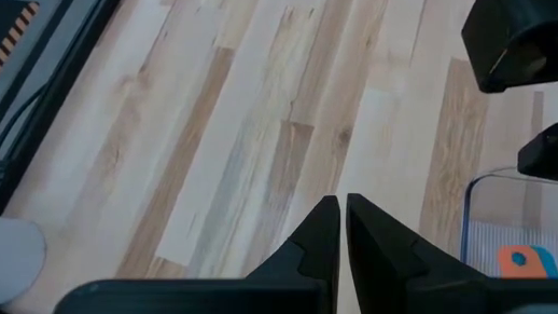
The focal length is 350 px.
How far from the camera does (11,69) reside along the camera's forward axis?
1.900 meters

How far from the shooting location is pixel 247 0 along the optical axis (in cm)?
48.8

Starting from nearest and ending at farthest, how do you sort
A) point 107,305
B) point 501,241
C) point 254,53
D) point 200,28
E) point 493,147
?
point 107,305
point 501,241
point 493,147
point 254,53
point 200,28

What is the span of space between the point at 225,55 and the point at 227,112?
86 mm

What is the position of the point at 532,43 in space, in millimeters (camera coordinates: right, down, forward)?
(98, -44, 125)

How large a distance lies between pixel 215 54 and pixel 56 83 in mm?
230

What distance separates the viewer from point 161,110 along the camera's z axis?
46.2cm

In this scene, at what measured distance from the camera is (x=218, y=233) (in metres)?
0.387

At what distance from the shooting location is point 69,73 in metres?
0.512

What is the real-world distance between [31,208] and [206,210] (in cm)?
23.7

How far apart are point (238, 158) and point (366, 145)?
0.147m

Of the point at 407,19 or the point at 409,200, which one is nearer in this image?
the point at 409,200

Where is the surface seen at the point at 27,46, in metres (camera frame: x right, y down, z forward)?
(-1.323, -0.583, 1.931)

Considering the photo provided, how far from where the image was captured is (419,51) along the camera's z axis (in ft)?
1.295

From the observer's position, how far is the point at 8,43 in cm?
197.4

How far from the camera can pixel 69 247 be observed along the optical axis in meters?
0.429

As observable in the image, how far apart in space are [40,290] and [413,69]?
0.495m

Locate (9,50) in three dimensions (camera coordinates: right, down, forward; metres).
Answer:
(-1.436, -0.572, 1.962)

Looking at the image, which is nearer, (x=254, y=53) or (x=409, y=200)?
(x=409, y=200)

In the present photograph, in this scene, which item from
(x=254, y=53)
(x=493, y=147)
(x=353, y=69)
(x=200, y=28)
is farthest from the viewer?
(x=200, y=28)

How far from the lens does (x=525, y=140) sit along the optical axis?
0.332 meters

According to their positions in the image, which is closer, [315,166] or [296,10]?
[315,166]

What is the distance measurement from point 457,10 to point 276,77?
23.4 centimetres
